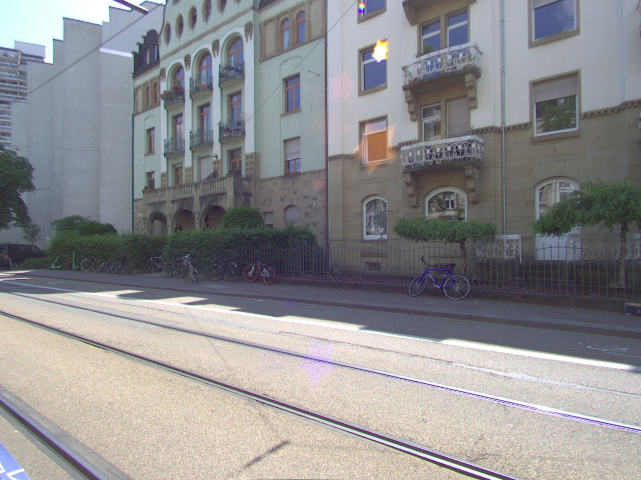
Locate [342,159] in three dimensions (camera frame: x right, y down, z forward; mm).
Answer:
(1063, -3873, 19919)

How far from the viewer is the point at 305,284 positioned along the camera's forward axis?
45.1ft

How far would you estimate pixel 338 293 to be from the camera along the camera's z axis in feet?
38.7

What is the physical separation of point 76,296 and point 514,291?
12.6 meters

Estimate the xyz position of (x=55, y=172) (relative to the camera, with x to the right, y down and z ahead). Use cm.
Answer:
(-3120, -771, 4549)

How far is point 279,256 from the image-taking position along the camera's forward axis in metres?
17.3

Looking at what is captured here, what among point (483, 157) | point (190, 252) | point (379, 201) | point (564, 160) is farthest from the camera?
point (379, 201)

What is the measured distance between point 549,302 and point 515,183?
24.3ft

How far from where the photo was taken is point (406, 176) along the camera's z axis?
55.1 feet

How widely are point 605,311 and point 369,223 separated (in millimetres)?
11957

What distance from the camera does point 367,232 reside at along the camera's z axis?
65.7ft

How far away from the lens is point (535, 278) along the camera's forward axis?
1188cm

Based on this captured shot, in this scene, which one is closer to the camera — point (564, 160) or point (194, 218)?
point (564, 160)

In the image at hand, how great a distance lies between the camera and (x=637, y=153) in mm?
13126

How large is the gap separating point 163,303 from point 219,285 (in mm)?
4426

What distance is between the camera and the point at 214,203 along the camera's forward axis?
2273cm

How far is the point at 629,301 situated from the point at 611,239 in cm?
394

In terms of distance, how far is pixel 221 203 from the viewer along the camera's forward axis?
22552 millimetres

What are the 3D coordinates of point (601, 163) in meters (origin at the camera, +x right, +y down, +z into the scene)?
(9.47, -2.50, 13.98)

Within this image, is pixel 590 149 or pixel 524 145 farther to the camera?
pixel 524 145

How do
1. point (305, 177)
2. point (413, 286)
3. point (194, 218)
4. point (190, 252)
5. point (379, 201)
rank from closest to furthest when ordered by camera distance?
point (413, 286) < point (190, 252) < point (379, 201) < point (305, 177) < point (194, 218)

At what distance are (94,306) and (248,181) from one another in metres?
14.2

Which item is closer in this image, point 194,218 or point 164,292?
point 164,292
